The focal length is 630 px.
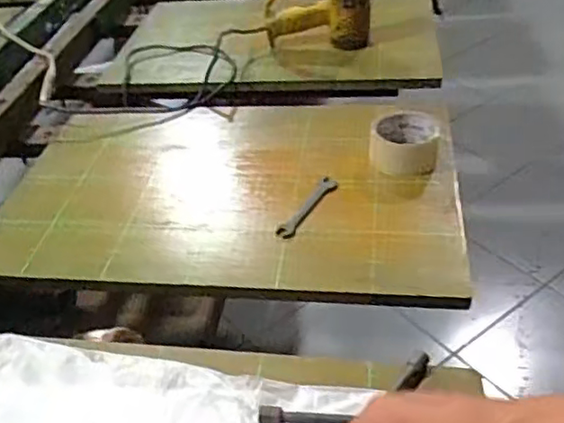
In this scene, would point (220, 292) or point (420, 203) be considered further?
point (420, 203)

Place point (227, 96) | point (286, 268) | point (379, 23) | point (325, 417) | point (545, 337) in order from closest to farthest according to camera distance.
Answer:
point (325, 417) → point (286, 268) → point (227, 96) → point (379, 23) → point (545, 337)

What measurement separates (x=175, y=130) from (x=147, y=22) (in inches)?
20.93

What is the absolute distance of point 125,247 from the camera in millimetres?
762

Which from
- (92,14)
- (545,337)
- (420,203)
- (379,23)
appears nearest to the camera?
(420,203)

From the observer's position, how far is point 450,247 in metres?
0.71

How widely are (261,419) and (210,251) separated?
243 millimetres

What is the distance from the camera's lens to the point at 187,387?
1.894 ft

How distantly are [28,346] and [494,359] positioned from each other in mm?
1487

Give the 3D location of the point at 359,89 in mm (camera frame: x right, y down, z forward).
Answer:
(127, -200, 1047)

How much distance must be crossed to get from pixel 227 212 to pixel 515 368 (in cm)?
133.5

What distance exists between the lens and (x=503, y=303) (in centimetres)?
188.2

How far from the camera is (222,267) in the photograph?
708 millimetres

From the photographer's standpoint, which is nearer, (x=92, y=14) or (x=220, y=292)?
(x=220, y=292)

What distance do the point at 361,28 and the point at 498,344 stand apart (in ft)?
3.56

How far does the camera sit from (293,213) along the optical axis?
782mm

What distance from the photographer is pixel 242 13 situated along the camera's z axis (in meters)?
1.38

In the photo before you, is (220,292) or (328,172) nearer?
(220,292)

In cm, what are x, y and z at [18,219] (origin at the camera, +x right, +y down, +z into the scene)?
(-34.7, 1.0, 81.3)

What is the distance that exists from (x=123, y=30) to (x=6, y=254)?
2.639ft

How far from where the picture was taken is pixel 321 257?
709mm

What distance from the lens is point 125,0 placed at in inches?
53.64

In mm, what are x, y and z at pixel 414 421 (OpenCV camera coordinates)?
(62, 99, 303)
